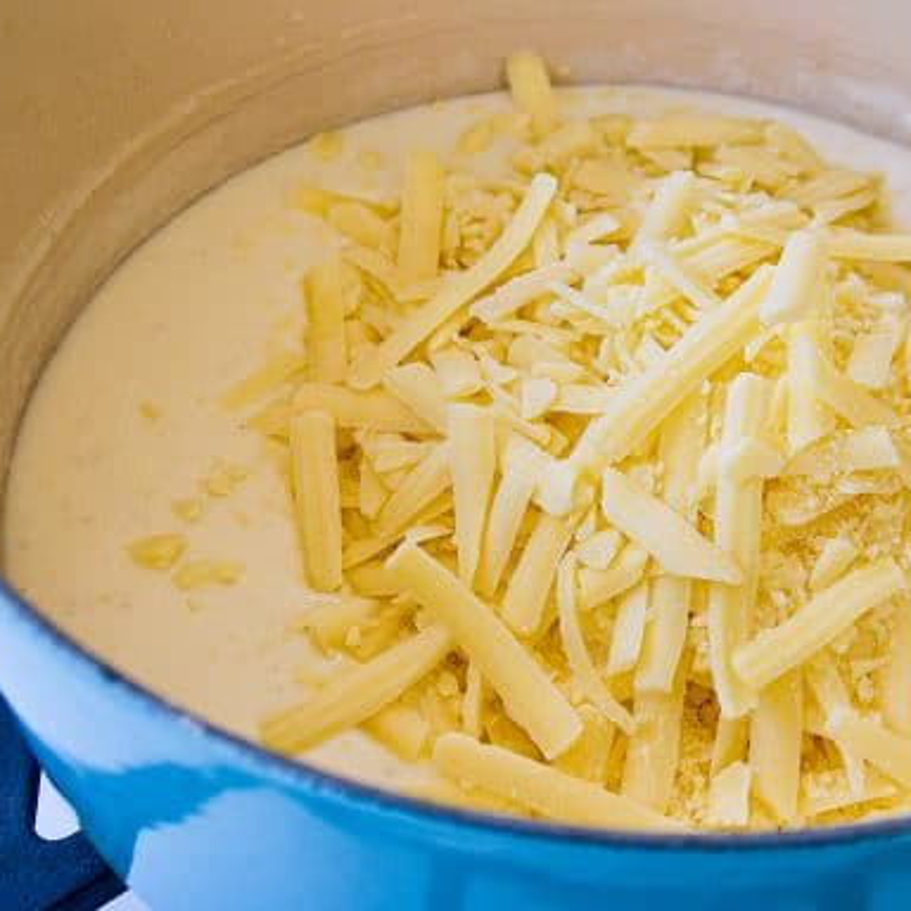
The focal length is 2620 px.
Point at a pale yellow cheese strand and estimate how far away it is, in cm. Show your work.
Location: (736, 542)
Edges: (727, 717), (748, 373)
Size in pixels = sqrt((748 - 727)^2 + (717 - 373)^2) = 345 px
Actual size ≈ 5.5 cm
Depth = focal length * actual size / size in pixels = 2620 * 5.5 / 345 = 41.8 cm
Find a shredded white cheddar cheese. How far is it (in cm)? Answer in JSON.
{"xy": [670, 480], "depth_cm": 42.7}
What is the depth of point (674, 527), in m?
0.42
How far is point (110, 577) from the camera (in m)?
0.43
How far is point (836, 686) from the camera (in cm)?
41.4
